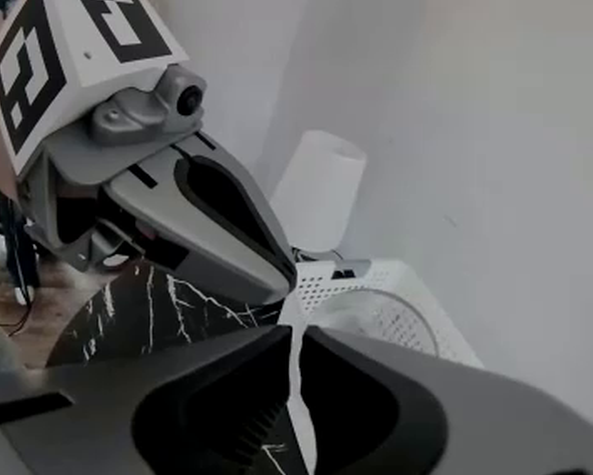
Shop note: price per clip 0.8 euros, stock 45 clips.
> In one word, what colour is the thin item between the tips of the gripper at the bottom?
White
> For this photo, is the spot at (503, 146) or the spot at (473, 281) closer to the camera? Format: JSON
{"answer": "spot at (503, 146)"}
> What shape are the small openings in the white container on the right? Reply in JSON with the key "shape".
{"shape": "round"}
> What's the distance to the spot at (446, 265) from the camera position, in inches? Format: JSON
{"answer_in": 21.2}
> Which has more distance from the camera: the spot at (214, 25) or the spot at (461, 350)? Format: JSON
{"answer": "spot at (214, 25)"}
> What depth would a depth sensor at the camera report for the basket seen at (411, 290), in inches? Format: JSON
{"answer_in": 18.4}
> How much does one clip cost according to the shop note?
One clip costs 0.8 euros.
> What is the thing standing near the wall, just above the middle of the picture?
It is a white, slightly tapered cylinder that looks like a lampshade or an upside-down cup.
